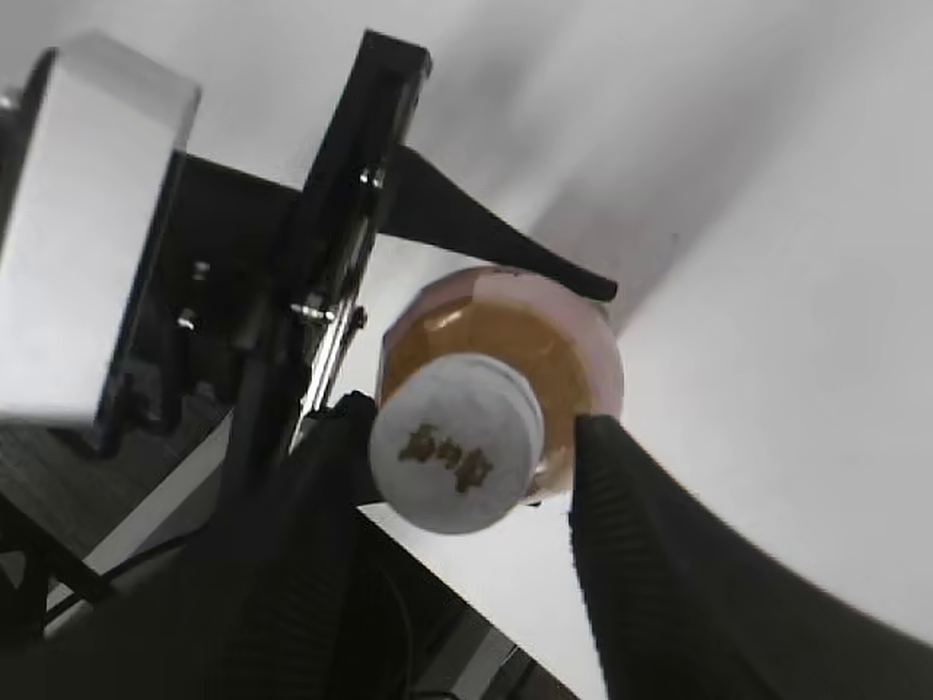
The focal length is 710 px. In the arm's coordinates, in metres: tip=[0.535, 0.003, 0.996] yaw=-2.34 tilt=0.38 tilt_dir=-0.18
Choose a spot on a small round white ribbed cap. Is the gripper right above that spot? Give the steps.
Small round white ribbed cap: pixel (458, 436)
Spot straight below the gripper: (462, 473)
Gap right in the image: about -0.001 m
Gap up in the image: about 0.006 m
Image right, in the arm's axes = (cos(yaw), sin(yaw)) = (cos(-2.34), sin(-2.34)) = (-0.696, -0.718)
Image up, in the arm's axes = (-sin(yaw), cos(yaw)) = (0.718, -0.696)
Move = gap right * image right + gap up * image up = -0.001 * (-0.696, -0.718) + 0.006 * (0.718, -0.696) = (0.005, -0.003) m
New position = tip + move = (0.535, 0.003) + (0.005, -0.003) = (0.540, 0.000) m
Length of the move = sqrt(0.005^2 + (-0.003)^2) = 0.006 m
Lined up (within 0.02 m)? 0.006 < 0.02, so yes
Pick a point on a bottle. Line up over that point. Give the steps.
Bottle: pixel (545, 353)
Spot straight below the gripper: (462, 473)
Gap right in the image: about 0.011 m
Gap up in the image: about 0.015 m
Image right, in the arm's axes = (cos(yaw), sin(yaw)) = (cos(-2.34), sin(-2.34)) = (-0.696, -0.718)
Image up, in the arm's axes = (-sin(yaw), cos(yaw)) = (0.718, -0.696)
Move = gap right * image right + gap up * image up = 0.011 * (-0.696, -0.718) + 0.015 * (0.718, -0.696) = (0.003, -0.018) m
New position = tip + move = (0.535, 0.003) + (0.003, -0.018) = (0.538, -0.015) m
Length of the move = sqrt(0.003^2 + (-0.018)^2) = 0.018 m
Lined up to begin with (within 0.02 m)? 0.018 < 0.02, so yes
